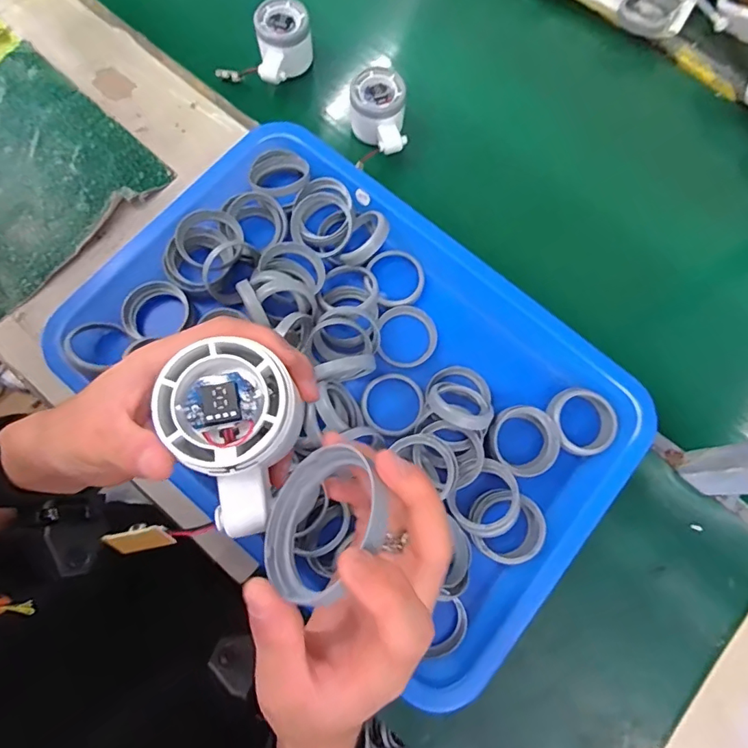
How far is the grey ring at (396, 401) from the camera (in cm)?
45.0
